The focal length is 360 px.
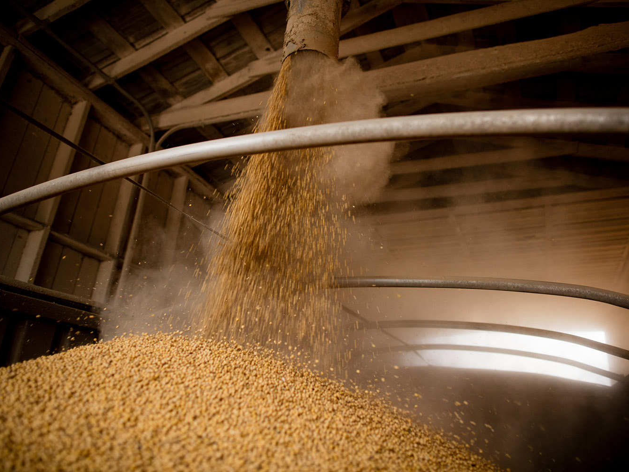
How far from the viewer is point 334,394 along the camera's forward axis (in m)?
1.23

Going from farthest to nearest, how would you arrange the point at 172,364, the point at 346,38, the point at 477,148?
1. the point at 477,148
2. the point at 346,38
3. the point at 172,364

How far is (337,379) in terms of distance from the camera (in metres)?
1.49

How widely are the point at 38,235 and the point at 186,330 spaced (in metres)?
1.90

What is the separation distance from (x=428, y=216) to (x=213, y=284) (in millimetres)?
3343

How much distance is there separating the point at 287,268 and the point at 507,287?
1.05 metres

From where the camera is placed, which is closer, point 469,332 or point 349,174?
point 349,174

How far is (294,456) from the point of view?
860mm

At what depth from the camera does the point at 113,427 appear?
2.71 ft

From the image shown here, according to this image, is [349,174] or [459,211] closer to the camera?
[349,174]

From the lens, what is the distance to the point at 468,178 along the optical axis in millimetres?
4036

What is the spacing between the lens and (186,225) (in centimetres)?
398

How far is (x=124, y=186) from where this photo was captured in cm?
342

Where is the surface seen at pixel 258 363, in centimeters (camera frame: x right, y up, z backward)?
(-19, -43, -124)

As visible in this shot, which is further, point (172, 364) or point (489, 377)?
point (489, 377)

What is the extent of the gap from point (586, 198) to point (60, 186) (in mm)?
4629

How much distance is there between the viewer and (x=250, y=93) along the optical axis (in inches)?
147

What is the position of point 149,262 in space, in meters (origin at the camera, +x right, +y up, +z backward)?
(-1.60, -0.26, -3.60)

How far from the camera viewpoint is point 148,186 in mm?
3644

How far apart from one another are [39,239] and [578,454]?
3.36m

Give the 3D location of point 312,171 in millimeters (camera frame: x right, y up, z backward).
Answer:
(-7, 300, -1690)

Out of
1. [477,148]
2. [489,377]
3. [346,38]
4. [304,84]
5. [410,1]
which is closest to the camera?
[304,84]

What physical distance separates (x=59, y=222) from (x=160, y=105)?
4.82 ft
